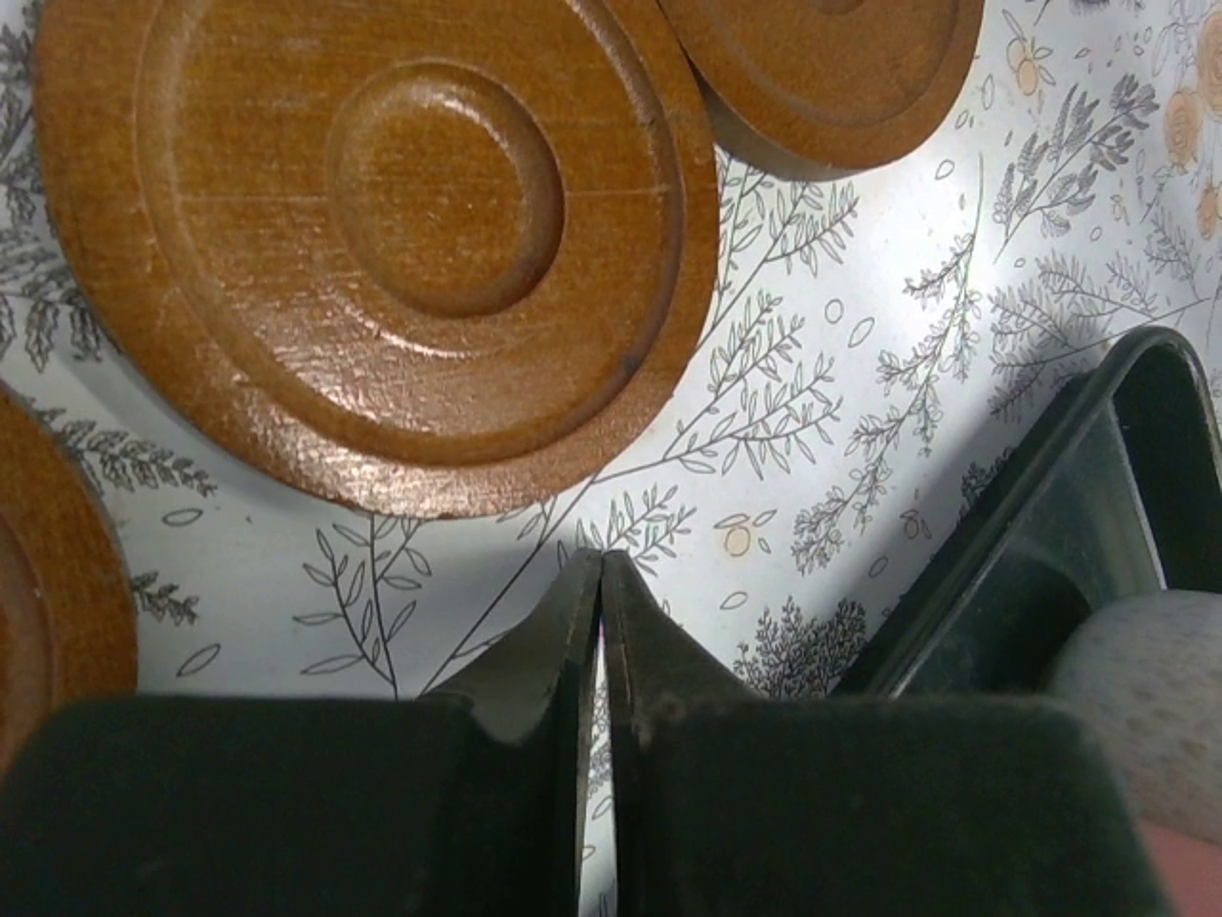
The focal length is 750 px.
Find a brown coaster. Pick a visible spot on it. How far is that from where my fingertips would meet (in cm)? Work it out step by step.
Where the fingertips would meet: pixel (596, 561), depth: about 14.9 cm
Brown coaster: pixel (396, 239), depth: about 11.9 cm
Ahead = object depth - fingertip depth = 11.9 - 14.9 = -3.0 cm
Right of the fingertips: about -3.2 cm
Down from the fingertips: about -5.5 cm
Straight-line distance = sqrt(ahead^2 + right^2 + down^2) = sqrt((-3.0)^2 + (-3.2)^2 + (-5.5)^2) = 7.0 cm
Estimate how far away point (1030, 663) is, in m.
0.245
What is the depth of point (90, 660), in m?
0.098
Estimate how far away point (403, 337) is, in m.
0.118
